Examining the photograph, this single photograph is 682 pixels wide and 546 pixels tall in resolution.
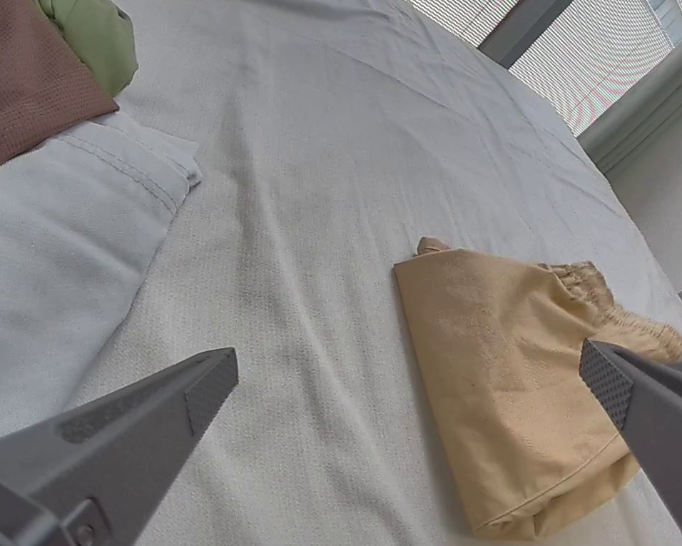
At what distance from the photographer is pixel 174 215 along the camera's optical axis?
8.64 inches

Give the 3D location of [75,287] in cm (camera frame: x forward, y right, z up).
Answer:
(16.0, -12.3, -1.3)

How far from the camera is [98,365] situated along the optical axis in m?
0.171

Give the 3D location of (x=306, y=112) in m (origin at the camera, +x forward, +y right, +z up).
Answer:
(0.346, -0.038, 0.157)

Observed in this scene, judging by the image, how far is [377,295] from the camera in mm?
288

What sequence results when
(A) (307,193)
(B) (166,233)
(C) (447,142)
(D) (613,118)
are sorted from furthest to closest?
1. (D) (613,118)
2. (C) (447,142)
3. (A) (307,193)
4. (B) (166,233)

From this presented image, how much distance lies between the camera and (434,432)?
0.832 ft

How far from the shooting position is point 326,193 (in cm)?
31.0

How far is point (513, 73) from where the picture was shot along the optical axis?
124.5 centimetres

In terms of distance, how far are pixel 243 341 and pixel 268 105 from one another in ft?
0.716

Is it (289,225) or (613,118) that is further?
(613,118)

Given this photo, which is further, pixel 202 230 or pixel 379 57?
pixel 379 57

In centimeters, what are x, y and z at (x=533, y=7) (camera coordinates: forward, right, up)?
(102.7, 71.8, 97.4)

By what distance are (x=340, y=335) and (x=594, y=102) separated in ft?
6.087

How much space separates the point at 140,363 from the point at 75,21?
211 mm

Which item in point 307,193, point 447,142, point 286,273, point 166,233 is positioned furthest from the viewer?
point 447,142

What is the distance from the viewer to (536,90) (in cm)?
132.5

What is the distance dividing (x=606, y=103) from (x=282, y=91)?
71.81 inches

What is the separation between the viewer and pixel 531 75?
49.60 inches

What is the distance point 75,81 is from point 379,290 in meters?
0.250

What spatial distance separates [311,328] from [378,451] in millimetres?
86

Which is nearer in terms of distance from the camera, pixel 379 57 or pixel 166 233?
pixel 166 233

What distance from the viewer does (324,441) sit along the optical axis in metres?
0.214
